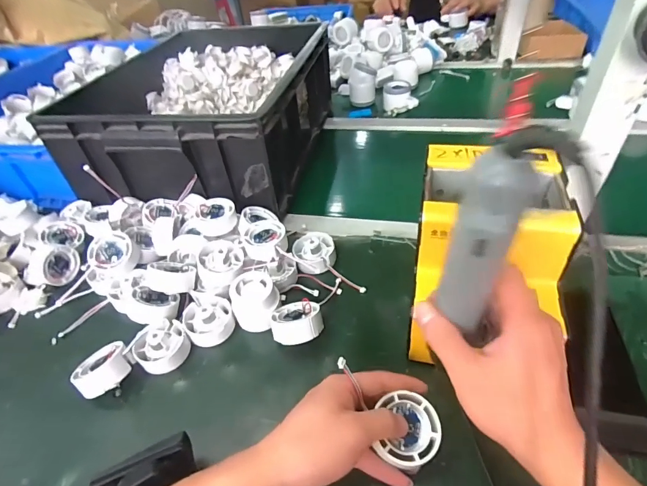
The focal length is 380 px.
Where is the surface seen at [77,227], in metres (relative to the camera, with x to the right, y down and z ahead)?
(-0.369, -0.023, 0.572)

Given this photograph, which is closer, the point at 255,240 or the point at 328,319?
the point at 328,319

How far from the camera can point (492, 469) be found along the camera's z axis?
0.302 meters

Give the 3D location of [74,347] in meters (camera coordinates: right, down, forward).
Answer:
(-0.296, 0.125, 0.453)

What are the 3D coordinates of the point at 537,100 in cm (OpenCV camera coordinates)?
(53.5, -35.7, 95.4)

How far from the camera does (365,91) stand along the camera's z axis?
34.24 inches

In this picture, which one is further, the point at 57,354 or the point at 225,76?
the point at 225,76

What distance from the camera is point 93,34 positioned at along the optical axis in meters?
1.130

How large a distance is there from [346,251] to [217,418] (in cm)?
25.0

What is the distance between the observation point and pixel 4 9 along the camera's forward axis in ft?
3.243

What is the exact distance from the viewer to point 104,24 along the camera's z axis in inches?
45.50

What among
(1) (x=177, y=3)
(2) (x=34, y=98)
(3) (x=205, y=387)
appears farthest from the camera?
(1) (x=177, y=3)

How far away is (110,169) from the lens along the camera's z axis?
559mm

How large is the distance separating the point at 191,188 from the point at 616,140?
1.634 feet

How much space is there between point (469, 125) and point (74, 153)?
26.58 inches

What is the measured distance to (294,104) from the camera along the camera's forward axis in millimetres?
596

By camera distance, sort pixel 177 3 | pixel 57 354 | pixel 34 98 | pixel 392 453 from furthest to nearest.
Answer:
1. pixel 177 3
2. pixel 34 98
3. pixel 57 354
4. pixel 392 453

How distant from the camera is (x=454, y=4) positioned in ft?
4.004

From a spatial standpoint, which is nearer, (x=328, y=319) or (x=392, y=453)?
(x=392, y=453)

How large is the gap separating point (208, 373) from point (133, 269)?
0.611 ft

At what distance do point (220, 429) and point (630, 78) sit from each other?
0.491 meters

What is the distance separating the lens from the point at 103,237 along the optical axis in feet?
1.647

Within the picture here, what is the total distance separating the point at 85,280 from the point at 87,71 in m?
0.776
